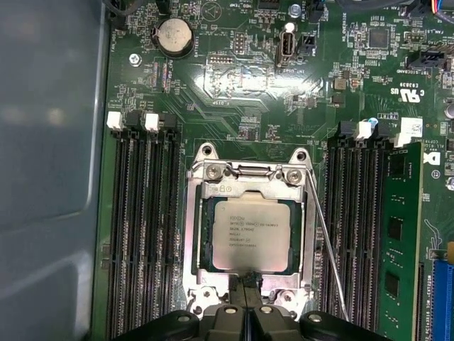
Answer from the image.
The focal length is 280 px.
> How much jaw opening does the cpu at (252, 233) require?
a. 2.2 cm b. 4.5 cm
b
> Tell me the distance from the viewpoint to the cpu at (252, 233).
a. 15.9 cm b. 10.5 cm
a
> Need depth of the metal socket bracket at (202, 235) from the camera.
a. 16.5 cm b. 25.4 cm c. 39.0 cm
a
